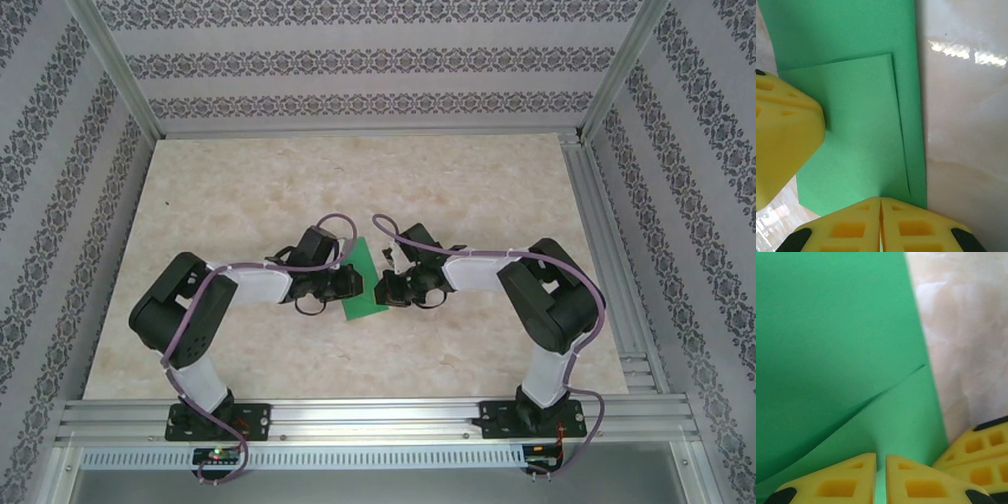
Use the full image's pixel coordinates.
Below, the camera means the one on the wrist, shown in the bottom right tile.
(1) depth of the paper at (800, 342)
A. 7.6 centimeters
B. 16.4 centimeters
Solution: A
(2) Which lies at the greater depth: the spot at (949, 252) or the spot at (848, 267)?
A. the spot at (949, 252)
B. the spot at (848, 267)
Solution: A
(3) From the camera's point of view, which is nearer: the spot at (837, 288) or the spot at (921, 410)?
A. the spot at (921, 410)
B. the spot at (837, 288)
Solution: B
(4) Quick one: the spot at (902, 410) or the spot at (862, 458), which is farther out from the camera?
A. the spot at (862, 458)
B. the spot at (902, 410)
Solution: B
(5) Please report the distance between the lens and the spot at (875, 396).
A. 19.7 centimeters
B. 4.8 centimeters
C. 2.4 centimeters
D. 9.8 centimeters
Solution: D
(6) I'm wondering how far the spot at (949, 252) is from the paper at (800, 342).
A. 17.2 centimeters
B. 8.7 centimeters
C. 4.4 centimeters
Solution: B
